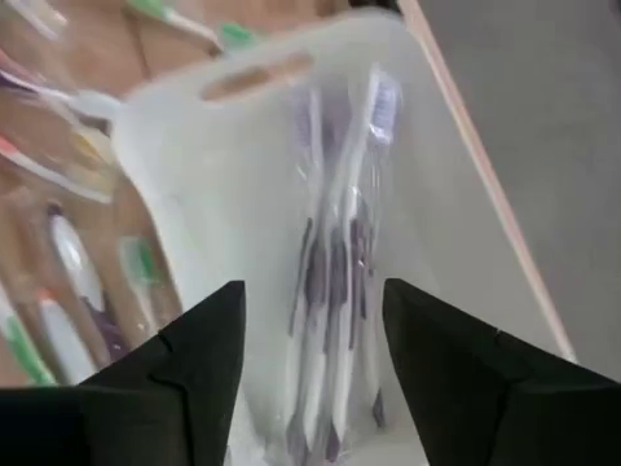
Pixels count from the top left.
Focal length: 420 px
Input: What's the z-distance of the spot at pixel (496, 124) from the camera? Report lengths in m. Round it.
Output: 1.17
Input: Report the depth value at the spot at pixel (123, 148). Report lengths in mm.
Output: 172
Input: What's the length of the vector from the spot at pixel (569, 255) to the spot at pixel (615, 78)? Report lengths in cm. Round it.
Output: 54
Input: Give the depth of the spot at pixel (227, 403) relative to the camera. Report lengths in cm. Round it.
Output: 8
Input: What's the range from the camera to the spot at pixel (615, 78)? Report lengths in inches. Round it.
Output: 49
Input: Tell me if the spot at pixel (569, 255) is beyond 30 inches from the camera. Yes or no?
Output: Yes
